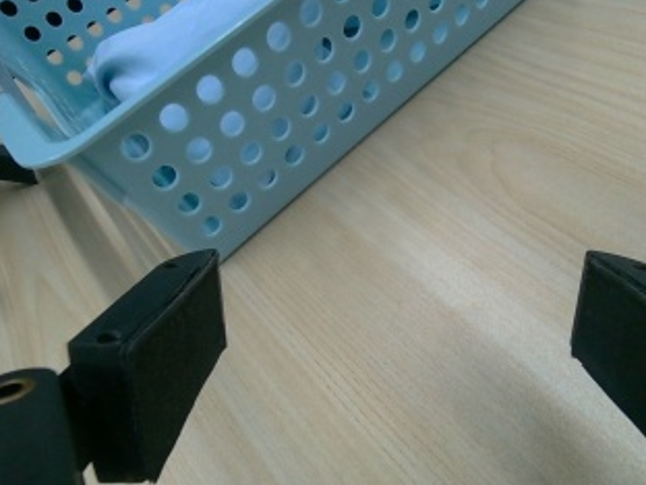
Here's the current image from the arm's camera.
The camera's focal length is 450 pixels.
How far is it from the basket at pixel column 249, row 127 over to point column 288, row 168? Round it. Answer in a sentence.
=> The 3D distance between the basket at pixel column 249, row 127 and point column 288, row 168 comes to 3 cm.
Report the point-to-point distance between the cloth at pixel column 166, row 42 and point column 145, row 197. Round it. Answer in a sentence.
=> The distance from the cloth at pixel column 166, row 42 to point column 145, row 197 is 9 cm.
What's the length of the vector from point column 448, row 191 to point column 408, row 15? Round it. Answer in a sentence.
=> The distance separating point column 448, row 191 and point column 408, row 15 is roughly 8 cm.
